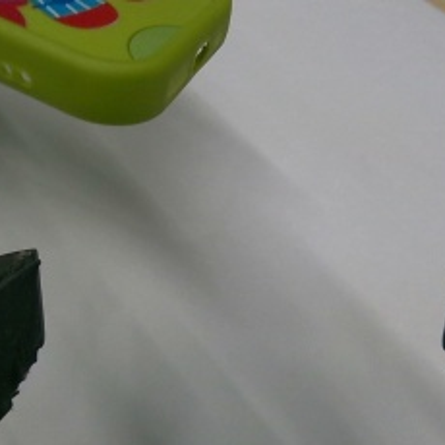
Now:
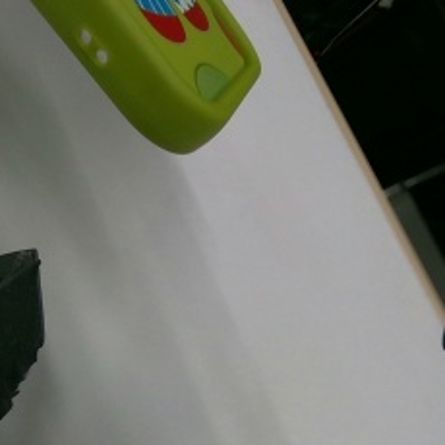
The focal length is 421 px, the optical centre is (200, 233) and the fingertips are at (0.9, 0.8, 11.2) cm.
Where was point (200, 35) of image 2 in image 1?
[140, 6]
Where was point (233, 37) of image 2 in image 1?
out of view
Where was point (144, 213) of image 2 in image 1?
[210, 197]
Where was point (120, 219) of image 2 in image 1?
[186, 212]
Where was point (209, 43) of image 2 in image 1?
[154, 7]
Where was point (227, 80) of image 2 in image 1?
[179, 28]
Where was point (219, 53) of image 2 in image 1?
[169, 10]
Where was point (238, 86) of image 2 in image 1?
[194, 25]
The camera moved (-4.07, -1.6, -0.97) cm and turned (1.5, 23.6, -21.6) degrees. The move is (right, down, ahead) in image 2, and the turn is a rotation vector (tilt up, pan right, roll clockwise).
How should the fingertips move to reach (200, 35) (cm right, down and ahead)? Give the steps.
In image 1: (140, 6)
Lens distortion: small
Without the rotation = (140, 6) rotated by (-1.5, -23.6, 21.6) degrees = (50, -45)
Disparity in x = 50 - 200 = -150 px
Pixels from centre = 50 - 200 = -150 px
Depth = (focal length * move right - pixels from centre * move ahead) / disparity = (421 * (-4.07) - (-150) * (-0.97)) / (-150) = (-1713.47 - 145.5) / (-150) = -1858.97 / (-150) = 12.4 cm
Right of the camera = (x - centre x) * depth / focal length = (200 - 200) * 12.4 / 421 = 0.0 cm
Down from the camera = (y - centre y) * depth / focal length = (35 - 233) * 12.4 / 421 = -5.8 cm
Offset = (right, down, depth) - fingertips = (0.0, -5.8, 12.4) - (0.9, 0.8, 11.2) = (-0.9, -6.6, 1.2) cm
Would closing now pinch that exact spot? no
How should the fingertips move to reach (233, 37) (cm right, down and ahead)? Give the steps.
In image 1: out of view, so can't triangulate
Depth by eye: about 13.5 cm
Right of the camera = (x - centre x) * depth / focal length = (233 - 200) * 13.5 / 421 = 1.1 cm
Down from the camera = (y - centre y) * depth / focal length = (37 - 233) * 13.5 / 421 = -6.3 cm
Offset = (right, down, depth) - fingertips = (1.1, -6.3, 13.5) - (0.9, 0.8, 11.2) = (0.2, -7.1, 2.3) cm
Would closing now pinch that exact spot? no
